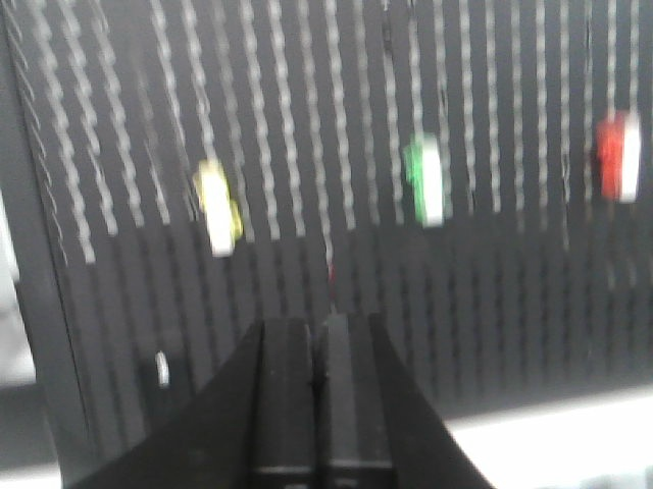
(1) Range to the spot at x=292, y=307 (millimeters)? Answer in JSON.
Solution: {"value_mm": 326}
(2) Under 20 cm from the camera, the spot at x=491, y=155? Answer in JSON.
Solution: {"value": false}
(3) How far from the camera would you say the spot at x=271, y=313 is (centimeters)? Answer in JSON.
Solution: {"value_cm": 32.5}
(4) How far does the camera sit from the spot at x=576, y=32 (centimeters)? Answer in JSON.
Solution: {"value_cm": 31.5}
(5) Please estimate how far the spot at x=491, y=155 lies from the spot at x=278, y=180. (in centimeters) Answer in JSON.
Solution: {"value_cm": 13.7}
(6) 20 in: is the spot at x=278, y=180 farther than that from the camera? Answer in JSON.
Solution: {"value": false}
